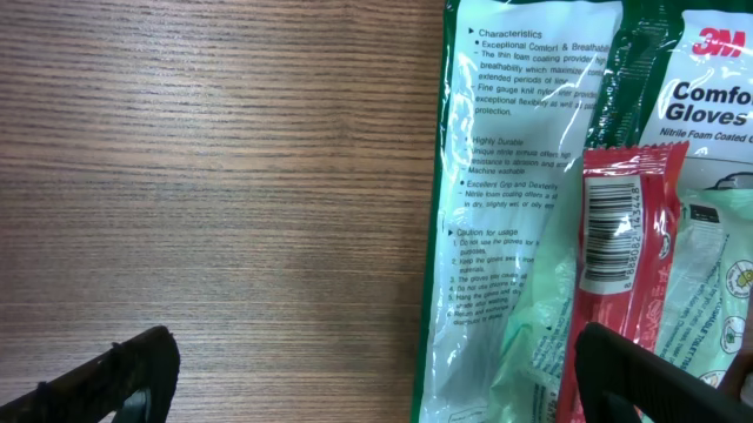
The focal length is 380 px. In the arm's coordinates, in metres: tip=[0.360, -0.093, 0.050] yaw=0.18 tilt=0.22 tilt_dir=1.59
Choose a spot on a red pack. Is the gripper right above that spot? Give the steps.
Red pack: at (631, 201)
Spot straight below the gripper: (370, 260)
Error right in the image: about 0.066 m
Error up in the image: about 0.036 m
Image right, in the arm's axes = (cos(yaw), sin(yaw)) = (cos(0.18), sin(0.18)) = (0.984, 0.179)
Image up, in the arm's axes = (-sin(yaw), cos(yaw)) = (-0.179, 0.984)
Move = error right * image right + error up * image up = 0.066 * (0.984, 0.179) + 0.036 * (-0.179, 0.984) = (0.059, 0.047) m
Target = tip + move = (0.360, -0.093) + (0.059, 0.047) = (0.419, -0.046) m
Length of the move = sqrt(0.059^2 + 0.047^2) = 0.075 m
Lined up (within 0.02 m)? 0.075 >= 0.02, so no
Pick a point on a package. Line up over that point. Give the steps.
Package: at (524, 59)
Spot straight below the gripper: (370, 260)
Error right in the image: about 0.049 m
Error up in the image: about 0.075 m
Image right, in the arm's axes = (cos(yaw), sin(yaw)) = (cos(0.18), sin(0.18)) = (0.984, 0.179)
Image up, in the arm's axes = (-sin(yaw), cos(yaw)) = (-0.179, 0.984)
Move = error right * image right + error up * image up = 0.049 * (0.984, 0.179) + 0.075 * (-0.179, 0.984) = (0.035, 0.083) m
Target = tip + move = (0.360, -0.093) + (0.035, 0.083) = (0.395, -0.010) m
Length of the move = sqrt(0.035^2 + 0.083^2) = 0.090 m
Already lined up (within 0.02 m)? 0.090 >= 0.02, so no
